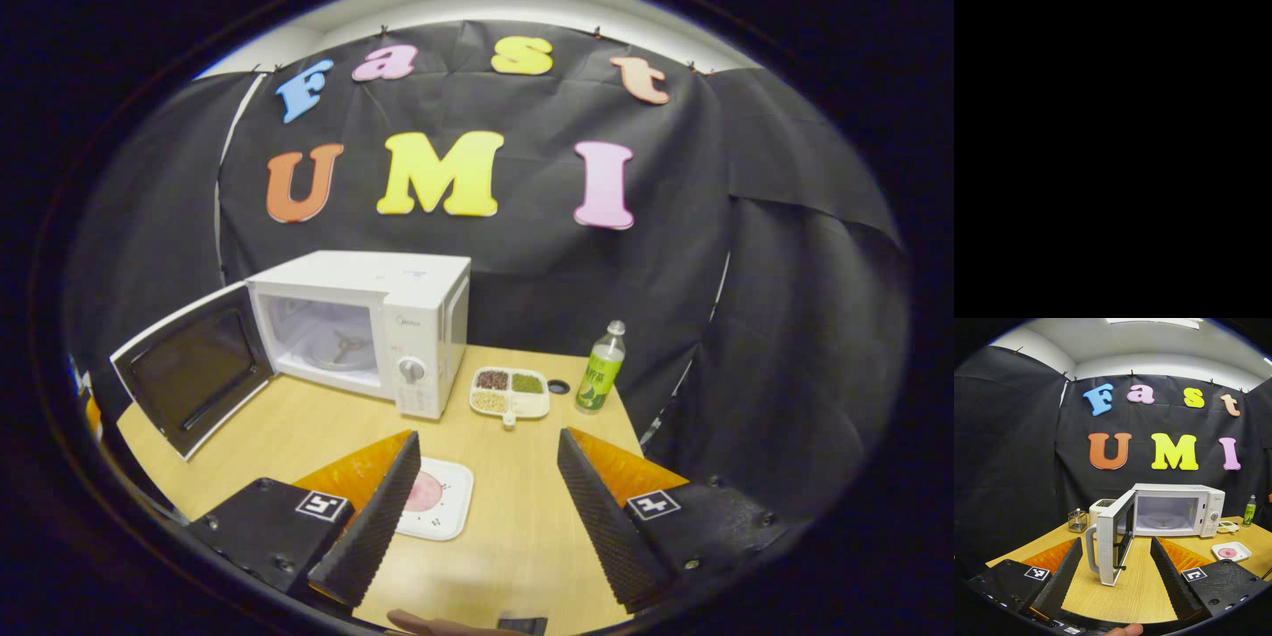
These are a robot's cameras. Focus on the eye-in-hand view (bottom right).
Please tell me the depth of the white toaster at (1102, 505) as seen from the camera. Answer in cm. Use a full sentence. -> Along the camera's viewing axis, the white toaster at (1102, 505) is 58.3cm out.
What is the depth value of the white microwave at (1190, 495) in cm? Use a full sentence. -> The white microwave at (1190, 495) sits 46.7cm from the camera.
Camera distance of the spot at (1044, 442) in cm? Use a full sentence. -> The spot at (1044, 442) sits 86.9cm from the camera.
Give the depth of the spot at (1168, 575) relative to the camera. Answer in cm. Use a full sentence. -> The distance from the camera to the spot at (1168, 575) comes out to 7.4cm.
